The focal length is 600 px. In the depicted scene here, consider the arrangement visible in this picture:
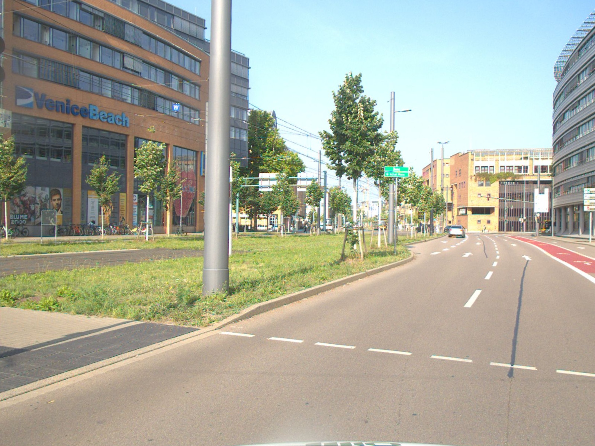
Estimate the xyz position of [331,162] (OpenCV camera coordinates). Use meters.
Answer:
(1.13, -1.94, 20.10)

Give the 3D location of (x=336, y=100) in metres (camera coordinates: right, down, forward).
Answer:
(1.31, -3.91, 20.14)

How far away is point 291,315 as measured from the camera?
9515 mm

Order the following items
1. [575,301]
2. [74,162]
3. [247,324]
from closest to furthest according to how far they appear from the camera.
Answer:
[247,324]
[575,301]
[74,162]

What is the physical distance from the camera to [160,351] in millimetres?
6826

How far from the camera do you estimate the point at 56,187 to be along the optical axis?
58466 mm

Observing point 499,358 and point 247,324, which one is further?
point 247,324

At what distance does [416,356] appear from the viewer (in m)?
6.83

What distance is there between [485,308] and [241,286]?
4806mm

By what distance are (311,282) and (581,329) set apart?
555 cm

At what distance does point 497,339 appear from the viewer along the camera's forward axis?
7.99 metres

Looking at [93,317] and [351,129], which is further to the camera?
[351,129]

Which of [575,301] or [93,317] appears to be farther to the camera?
[575,301]

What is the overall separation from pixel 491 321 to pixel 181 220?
70234 mm

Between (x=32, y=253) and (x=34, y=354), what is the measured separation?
19.9 metres

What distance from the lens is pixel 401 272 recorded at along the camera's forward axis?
1738cm

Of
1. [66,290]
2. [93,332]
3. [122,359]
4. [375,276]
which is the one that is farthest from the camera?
[375,276]

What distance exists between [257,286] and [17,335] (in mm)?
5399

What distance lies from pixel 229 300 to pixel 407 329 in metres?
3.39

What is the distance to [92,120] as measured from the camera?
61.5 meters

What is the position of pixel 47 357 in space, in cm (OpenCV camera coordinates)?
(-260, 134, 637)

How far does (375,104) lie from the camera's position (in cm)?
1976

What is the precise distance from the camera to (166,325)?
829cm
